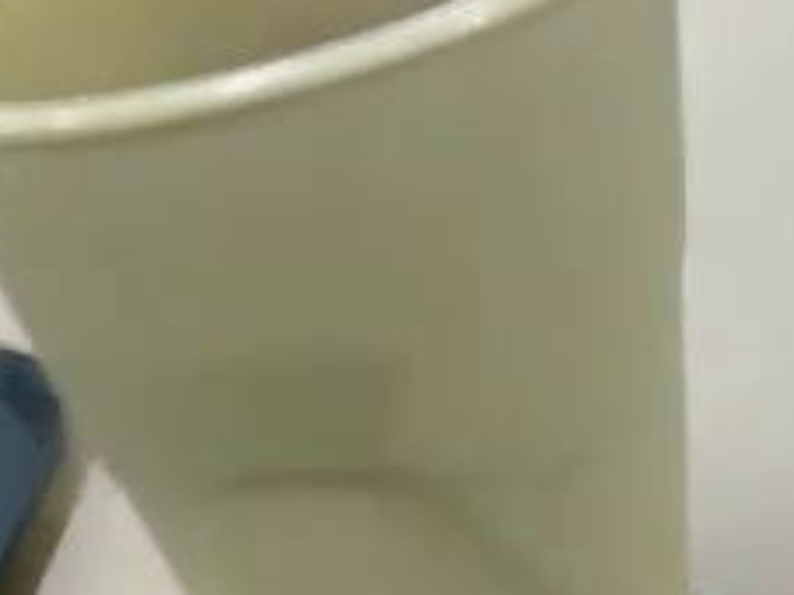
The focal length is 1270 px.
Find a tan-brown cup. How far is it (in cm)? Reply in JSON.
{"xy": [306, 152], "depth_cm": 9.9}
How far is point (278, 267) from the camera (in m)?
0.105
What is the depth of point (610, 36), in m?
0.108
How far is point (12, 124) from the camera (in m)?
0.100
